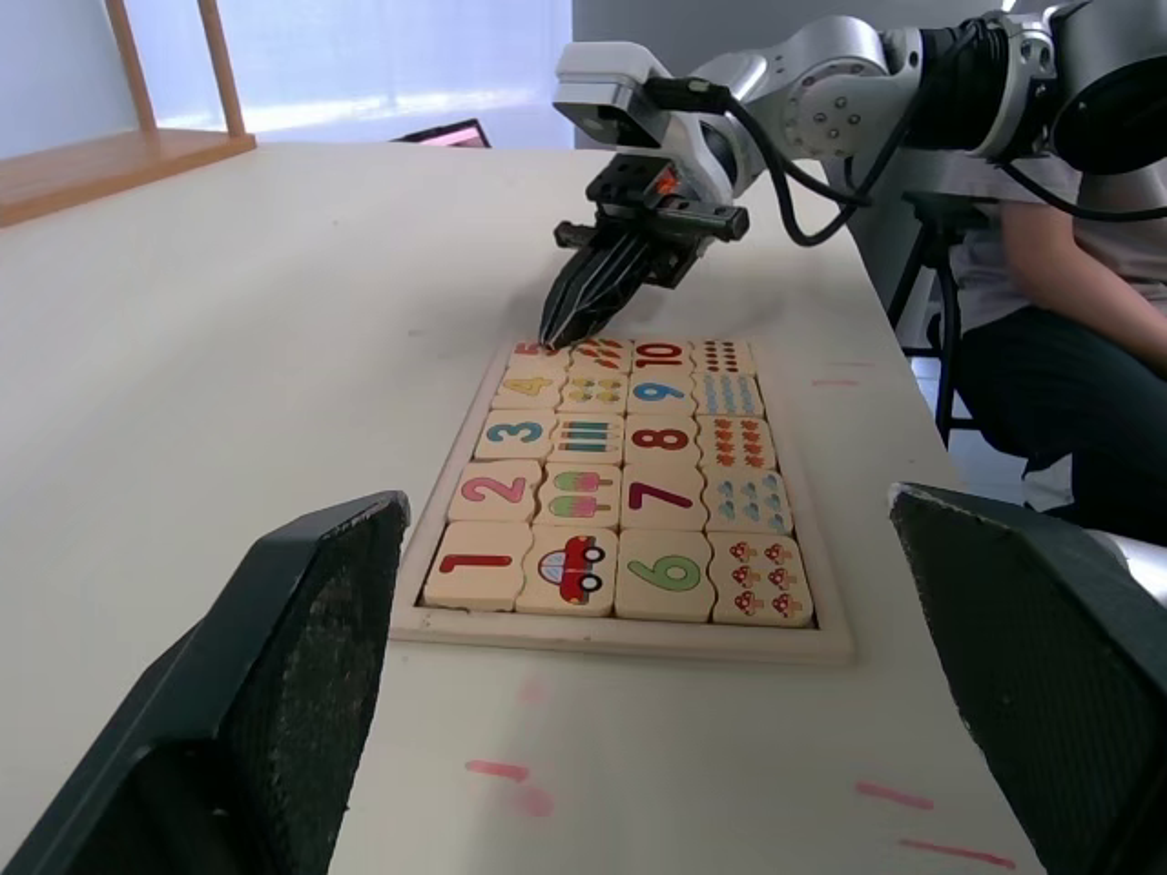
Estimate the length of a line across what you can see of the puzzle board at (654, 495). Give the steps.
True size ≈ 12.9 cm
Edges: (438, 483), (810, 504)
Size in the image = √((810 - 438)² + (504 - 483)²) = 373 px
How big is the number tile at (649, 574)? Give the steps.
True size ≈ 2.6 cm
Edges: (618, 573), (707, 578)
Size in the image = √((707 - 618)² + (578 - 573)²) = 89 px
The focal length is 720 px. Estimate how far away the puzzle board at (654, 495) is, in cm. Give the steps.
Distance = focal length × true size / size in the image = 720 × 12.9 / 373 = 24.9 cm
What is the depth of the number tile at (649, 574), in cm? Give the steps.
Distance = focal length × true size / size in the image = 720 × 2.6 / 89 = 21.0 cm
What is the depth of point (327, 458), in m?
0.27
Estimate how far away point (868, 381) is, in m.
0.33
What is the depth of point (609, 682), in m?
0.18
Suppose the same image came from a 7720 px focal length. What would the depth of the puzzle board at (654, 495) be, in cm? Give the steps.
Distance = focal length × true size / size in the image = 7720 × 12.9 / 373 = 267.0 cm
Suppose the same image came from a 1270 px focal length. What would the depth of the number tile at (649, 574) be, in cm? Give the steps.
Distance = focal length × true size / size in the image = 1270 × 2.6 / 89 = 37.1 cm
